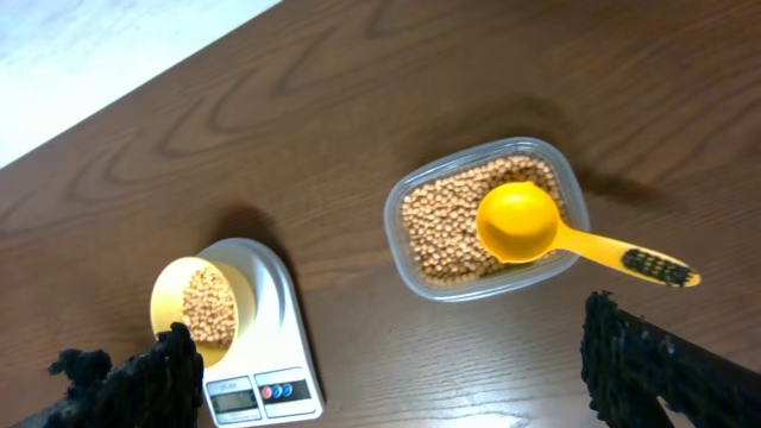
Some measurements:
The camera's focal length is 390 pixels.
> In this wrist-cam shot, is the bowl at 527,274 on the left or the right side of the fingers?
right
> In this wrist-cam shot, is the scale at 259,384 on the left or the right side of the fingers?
left
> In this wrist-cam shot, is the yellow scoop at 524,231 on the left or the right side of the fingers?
right
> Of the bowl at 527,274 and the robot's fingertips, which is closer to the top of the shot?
the bowl at 527,274
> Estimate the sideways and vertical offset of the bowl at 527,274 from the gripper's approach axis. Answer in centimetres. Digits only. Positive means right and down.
(12.0, 10.3)
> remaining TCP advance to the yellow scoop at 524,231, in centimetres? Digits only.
21.3
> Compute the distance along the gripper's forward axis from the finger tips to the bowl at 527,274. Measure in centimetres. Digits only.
19.1
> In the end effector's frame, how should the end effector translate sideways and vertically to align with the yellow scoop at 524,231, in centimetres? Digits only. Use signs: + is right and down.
(12.1, 7.6)
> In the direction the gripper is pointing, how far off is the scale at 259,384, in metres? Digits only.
0.250
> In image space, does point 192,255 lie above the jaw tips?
yes
